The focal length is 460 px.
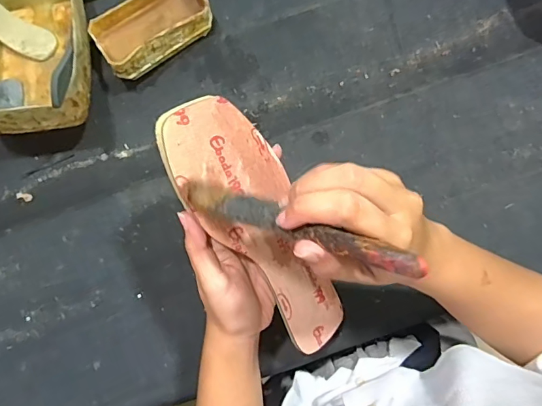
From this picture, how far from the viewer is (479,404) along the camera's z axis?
0.270 metres

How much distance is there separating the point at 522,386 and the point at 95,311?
37.8 cm

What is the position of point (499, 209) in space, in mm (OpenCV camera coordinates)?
(235, 7, 472)

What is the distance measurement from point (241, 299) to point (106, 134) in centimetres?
31.5

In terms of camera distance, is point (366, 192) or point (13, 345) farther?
point (13, 345)

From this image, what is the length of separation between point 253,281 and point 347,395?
11.2 cm

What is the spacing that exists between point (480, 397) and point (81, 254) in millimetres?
382

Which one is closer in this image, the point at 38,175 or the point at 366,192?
the point at 366,192

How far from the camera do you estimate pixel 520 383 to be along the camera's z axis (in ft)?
0.928

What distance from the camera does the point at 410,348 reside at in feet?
1.468

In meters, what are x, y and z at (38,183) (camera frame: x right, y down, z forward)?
(-0.271, -0.022, 0.536)

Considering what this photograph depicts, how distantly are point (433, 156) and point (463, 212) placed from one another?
0.216 ft

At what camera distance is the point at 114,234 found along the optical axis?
0.475 metres

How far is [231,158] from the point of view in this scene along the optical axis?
324 mm

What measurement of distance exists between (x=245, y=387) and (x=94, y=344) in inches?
7.18

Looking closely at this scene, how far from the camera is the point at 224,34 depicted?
53.6cm

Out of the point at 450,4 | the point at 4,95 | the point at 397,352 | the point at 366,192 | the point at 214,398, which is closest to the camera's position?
the point at 366,192

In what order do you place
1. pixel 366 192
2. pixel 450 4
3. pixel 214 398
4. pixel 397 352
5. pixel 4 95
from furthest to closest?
pixel 450 4, pixel 4 95, pixel 397 352, pixel 214 398, pixel 366 192

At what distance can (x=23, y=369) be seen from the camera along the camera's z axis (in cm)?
44.8

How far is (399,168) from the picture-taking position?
0.483 m

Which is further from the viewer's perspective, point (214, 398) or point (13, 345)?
point (13, 345)

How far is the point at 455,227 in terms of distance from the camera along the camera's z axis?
1.534 feet

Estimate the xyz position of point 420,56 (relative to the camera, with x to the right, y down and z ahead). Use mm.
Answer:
(180, -177, 554)
